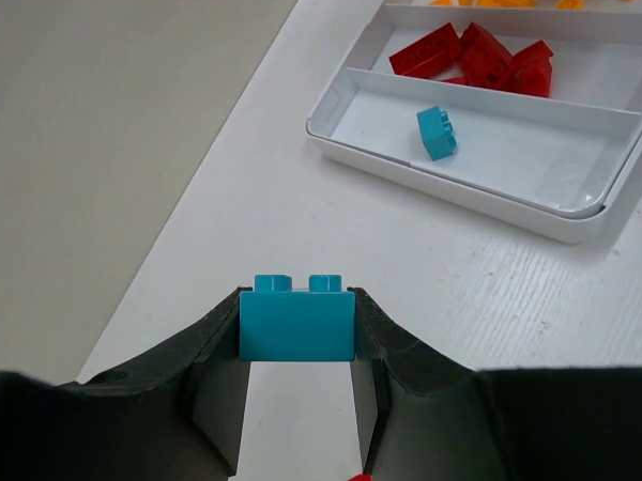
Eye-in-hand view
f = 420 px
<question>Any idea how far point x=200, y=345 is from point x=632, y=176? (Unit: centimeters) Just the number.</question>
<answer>33.2</answer>
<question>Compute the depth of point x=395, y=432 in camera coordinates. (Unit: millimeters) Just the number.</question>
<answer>59</answer>
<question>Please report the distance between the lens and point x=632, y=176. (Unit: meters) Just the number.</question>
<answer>0.300</answer>
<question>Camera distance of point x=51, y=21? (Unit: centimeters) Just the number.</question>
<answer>37.3</answer>
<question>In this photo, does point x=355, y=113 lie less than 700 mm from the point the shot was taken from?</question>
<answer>Yes.</answer>
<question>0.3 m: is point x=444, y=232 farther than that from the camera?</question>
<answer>Yes.</answer>
